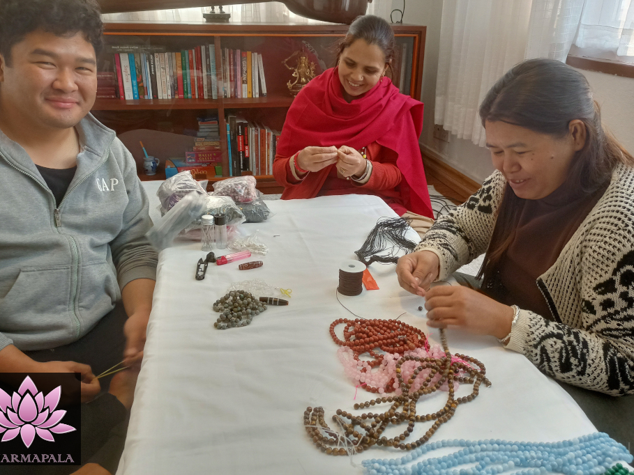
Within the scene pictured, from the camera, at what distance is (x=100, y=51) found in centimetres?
110

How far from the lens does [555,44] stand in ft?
6.52

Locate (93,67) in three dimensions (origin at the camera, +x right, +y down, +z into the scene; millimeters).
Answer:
(-473, -359, 1044)

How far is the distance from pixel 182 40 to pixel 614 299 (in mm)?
2523

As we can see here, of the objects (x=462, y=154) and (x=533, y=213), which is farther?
(x=462, y=154)

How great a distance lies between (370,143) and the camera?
187 cm

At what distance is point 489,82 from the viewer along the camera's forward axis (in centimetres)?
249

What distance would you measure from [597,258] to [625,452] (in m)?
0.33

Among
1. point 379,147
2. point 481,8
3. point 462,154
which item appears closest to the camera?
point 379,147

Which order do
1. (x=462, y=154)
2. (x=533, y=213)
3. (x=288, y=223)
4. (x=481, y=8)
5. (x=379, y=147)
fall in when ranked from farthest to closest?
(x=462, y=154) → (x=481, y=8) → (x=379, y=147) → (x=288, y=223) → (x=533, y=213)

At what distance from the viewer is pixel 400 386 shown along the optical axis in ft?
2.55

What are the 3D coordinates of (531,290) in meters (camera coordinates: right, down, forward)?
(0.47, 0.12, 1.08)

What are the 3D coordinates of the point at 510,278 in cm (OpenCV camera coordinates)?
(46, 10, 116)

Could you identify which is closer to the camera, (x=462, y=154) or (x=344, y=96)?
(x=344, y=96)

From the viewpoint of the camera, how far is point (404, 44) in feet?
9.73

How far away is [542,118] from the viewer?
90 cm

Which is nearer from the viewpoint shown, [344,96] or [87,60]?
[87,60]

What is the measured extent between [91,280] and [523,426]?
88 cm

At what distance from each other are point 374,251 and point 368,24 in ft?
3.00

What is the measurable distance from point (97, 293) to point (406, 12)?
9.19 ft

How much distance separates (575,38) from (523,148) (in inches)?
54.7

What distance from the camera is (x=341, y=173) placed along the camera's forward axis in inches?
69.0

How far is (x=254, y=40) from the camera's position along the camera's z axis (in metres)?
2.78
